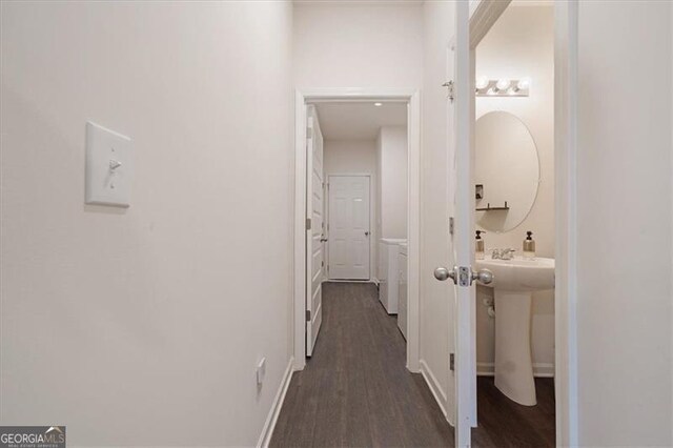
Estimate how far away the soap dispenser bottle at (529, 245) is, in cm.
206.4
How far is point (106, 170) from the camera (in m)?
0.480
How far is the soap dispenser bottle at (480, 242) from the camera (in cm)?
213.1
